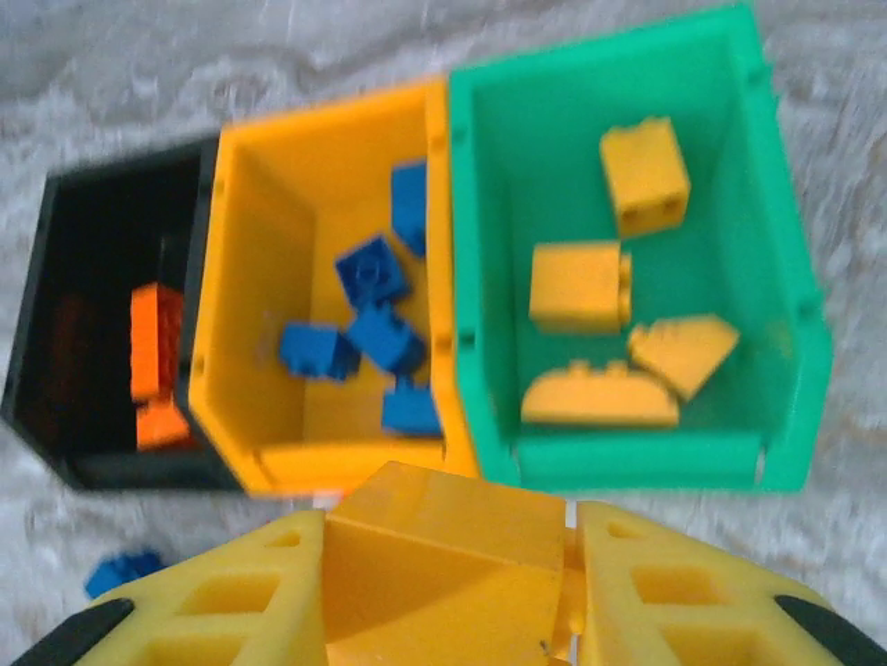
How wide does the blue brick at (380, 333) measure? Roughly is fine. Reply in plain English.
Measured across, the blue brick at (380, 333) comes to 24 mm.
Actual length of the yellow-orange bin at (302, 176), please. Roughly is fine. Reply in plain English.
The length of the yellow-orange bin at (302, 176) is about 180 mm.
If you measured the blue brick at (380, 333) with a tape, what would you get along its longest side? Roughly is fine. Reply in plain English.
The physical length of the blue brick at (380, 333) comes to roughly 39 mm.
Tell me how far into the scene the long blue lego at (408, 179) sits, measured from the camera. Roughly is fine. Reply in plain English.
The estimated depth of the long blue lego at (408, 179) from the camera is 282 mm.
